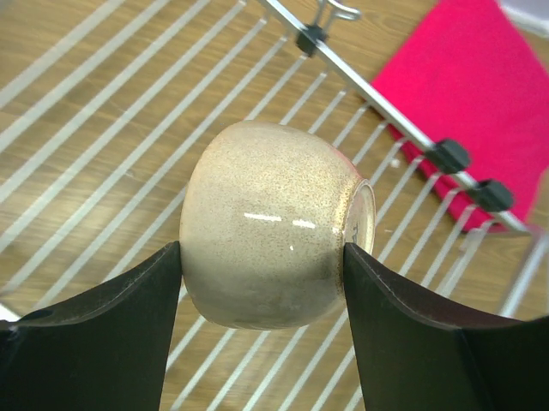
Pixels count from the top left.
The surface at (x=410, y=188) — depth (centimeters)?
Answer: About 36.3 cm.
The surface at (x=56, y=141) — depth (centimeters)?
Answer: About 28.1 cm.
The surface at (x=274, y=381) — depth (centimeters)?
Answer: About 30.3 cm.
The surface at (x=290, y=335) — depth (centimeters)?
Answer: About 31.1 cm.
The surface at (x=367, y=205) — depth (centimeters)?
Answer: About 17.4 cm.
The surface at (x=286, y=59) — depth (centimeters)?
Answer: About 34.5 cm.
